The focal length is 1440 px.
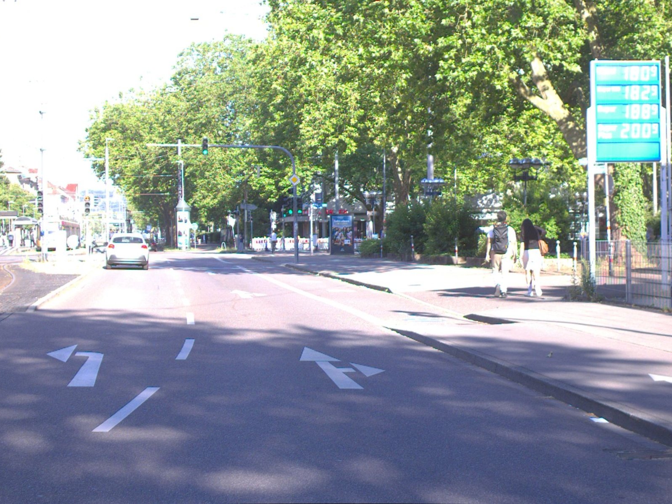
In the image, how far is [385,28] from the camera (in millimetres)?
41348

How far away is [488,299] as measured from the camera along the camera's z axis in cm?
2774

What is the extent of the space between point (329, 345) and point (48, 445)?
8521 mm

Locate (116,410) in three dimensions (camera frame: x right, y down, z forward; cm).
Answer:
(-176, 126, 1154)

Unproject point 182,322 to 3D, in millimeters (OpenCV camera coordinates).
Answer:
(-2240, 1027, 21067)

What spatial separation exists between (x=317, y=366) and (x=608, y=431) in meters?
4.92

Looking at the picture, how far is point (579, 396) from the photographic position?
12758 millimetres

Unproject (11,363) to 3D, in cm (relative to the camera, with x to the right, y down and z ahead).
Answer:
(-334, 114, 1483)

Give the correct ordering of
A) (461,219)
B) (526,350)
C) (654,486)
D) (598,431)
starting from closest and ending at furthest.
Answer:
(654,486)
(598,431)
(526,350)
(461,219)

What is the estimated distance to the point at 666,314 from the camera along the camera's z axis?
2002 cm

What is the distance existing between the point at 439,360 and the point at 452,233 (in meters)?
41.1

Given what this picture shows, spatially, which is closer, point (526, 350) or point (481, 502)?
point (481, 502)

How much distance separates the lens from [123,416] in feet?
36.4

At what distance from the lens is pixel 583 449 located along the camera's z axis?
9.87 metres

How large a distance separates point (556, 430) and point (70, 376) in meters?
5.19

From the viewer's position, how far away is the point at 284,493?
8.07 meters

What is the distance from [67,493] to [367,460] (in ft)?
6.80

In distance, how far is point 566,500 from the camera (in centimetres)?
803

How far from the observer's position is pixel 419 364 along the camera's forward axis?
15.7m

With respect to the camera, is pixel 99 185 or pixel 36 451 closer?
pixel 36 451

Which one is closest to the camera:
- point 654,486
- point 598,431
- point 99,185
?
point 654,486

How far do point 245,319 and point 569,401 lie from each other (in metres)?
10.3

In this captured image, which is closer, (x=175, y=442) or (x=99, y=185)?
(x=175, y=442)
